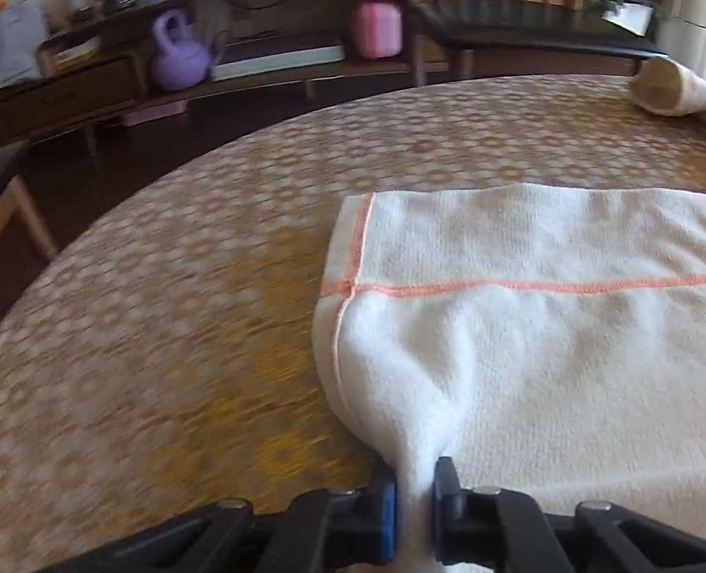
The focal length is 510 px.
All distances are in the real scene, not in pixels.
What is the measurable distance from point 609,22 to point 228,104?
1.284m

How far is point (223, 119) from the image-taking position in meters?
1.629

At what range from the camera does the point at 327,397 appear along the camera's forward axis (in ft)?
0.597

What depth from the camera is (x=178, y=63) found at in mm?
1384

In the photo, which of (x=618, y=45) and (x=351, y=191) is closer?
(x=351, y=191)

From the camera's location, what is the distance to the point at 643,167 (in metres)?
0.319

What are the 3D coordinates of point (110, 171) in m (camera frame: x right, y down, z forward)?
(-0.786, -0.389, 1.485)

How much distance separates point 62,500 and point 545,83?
0.498 metres

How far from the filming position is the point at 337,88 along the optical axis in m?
1.669

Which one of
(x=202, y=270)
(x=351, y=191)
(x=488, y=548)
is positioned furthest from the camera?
(x=351, y=191)

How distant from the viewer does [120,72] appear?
1.366 metres

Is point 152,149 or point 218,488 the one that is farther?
point 152,149

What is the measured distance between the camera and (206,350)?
22.4 cm

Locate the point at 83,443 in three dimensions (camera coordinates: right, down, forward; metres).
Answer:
(-0.120, 0.063, 0.191)

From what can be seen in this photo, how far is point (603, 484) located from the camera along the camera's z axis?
141 millimetres

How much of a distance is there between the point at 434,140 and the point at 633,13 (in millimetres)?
1445

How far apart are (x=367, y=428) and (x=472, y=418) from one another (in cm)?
3.7

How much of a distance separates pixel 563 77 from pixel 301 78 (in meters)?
1.142

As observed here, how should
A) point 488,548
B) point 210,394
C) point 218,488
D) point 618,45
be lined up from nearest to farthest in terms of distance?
point 488,548, point 218,488, point 210,394, point 618,45

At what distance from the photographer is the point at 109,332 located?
0.787 feet

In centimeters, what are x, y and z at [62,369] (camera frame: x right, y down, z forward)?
(-14.9, 3.7, 22.4)

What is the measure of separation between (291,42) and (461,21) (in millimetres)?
874

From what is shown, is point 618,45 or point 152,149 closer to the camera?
point 618,45
